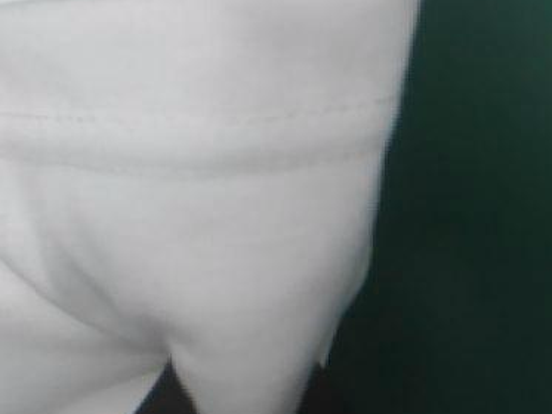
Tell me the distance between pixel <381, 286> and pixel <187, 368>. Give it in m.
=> 0.067
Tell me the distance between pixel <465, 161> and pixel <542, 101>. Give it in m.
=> 0.018
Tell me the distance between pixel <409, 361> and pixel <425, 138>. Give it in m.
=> 0.052
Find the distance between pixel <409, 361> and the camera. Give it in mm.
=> 168
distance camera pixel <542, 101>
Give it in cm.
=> 14.3
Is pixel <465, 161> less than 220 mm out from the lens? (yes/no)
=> Yes.
